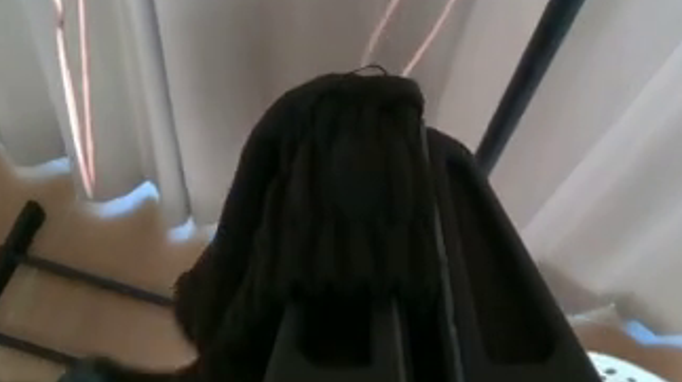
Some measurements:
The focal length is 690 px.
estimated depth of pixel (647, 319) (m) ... 1.50
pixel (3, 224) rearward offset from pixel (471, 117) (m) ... 0.49
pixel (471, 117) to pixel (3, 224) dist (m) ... 1.05
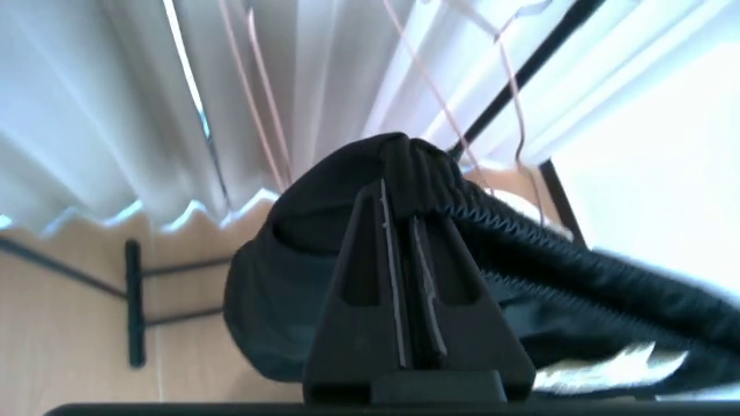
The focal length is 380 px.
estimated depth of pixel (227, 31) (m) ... 0.72
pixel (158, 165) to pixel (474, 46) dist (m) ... 0.91
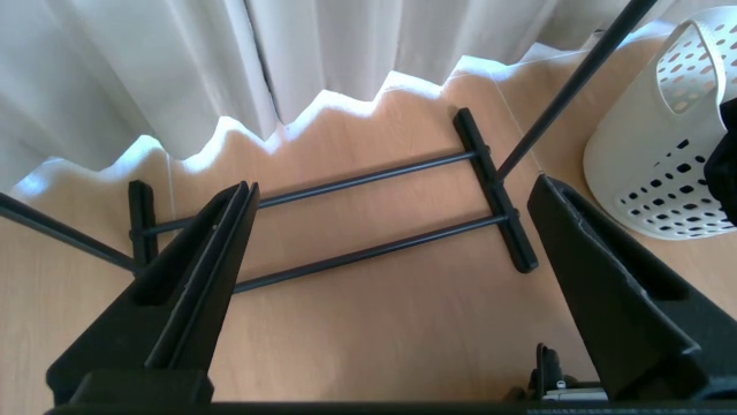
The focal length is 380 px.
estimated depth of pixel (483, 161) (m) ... 0.89
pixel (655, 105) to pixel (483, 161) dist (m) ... 0.34
